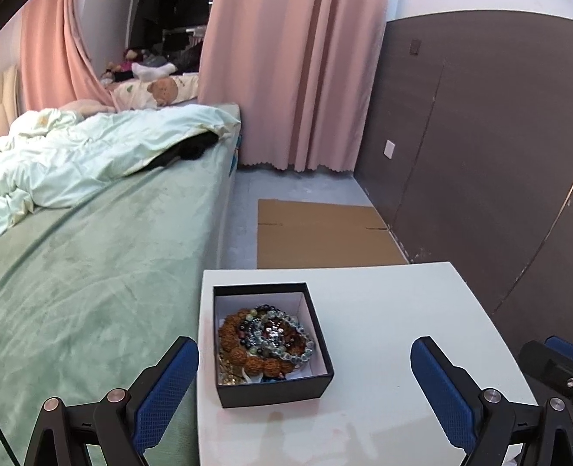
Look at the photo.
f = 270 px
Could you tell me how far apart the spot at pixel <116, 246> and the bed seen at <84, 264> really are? 7 centimetres
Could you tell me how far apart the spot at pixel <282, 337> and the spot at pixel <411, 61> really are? 144 centimetres
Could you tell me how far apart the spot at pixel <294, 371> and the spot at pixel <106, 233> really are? 41 centimetres
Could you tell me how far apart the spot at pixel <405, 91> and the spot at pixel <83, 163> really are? 142 centimetres
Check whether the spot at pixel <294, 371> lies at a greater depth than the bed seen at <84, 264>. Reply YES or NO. NO
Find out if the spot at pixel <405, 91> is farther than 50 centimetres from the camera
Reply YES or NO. YES
